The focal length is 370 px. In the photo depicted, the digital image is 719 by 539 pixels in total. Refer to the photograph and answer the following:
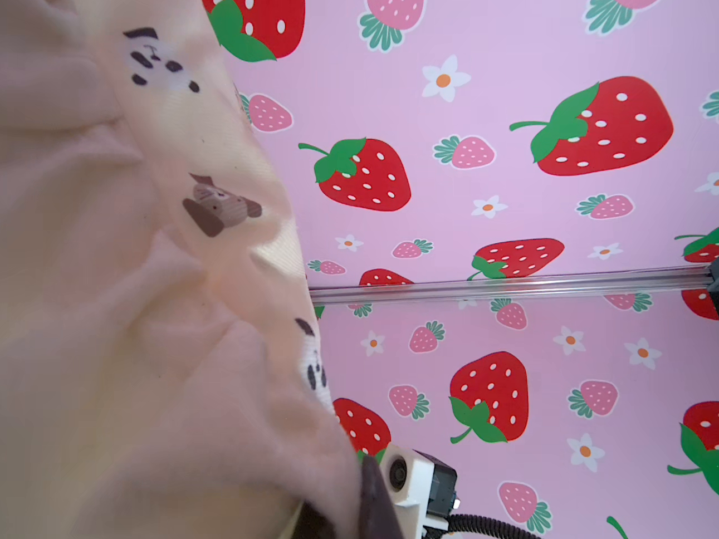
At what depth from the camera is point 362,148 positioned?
0.584 meters

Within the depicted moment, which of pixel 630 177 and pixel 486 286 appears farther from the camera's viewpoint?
pixel 486 286

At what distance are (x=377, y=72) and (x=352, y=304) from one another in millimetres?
612

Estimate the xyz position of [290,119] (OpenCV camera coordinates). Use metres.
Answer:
(-0.103, -0.209, 0.548)

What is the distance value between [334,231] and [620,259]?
0.601 metres

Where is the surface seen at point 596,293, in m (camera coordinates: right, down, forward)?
(0.532, 0.048, 0.847)

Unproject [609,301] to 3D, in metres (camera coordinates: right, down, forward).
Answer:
(0.550, 0.065, 0.834)

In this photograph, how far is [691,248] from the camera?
2.423 ft

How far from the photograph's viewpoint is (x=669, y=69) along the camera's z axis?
0.437 metres

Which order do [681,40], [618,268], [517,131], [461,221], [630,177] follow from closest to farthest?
[681,40] → [517,131] → [630,177] → [461,221] → [618,268]

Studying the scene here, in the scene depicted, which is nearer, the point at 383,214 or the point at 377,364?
the point at 383,214

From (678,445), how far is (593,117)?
59.7 centimetres

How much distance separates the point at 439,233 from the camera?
757 millimetres

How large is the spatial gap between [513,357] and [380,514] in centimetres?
84.5

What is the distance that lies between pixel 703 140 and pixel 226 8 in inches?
25.57

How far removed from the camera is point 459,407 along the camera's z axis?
822mm

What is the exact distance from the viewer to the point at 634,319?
0.807 metres

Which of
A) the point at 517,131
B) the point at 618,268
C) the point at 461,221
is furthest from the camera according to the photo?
the point at 618,268

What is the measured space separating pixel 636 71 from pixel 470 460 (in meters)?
0.681

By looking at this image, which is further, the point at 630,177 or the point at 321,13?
the point at 630,177

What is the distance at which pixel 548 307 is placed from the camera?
0.862 metres

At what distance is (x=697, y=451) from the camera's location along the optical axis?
69.4 cm

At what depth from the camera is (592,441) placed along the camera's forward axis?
738 millimetres
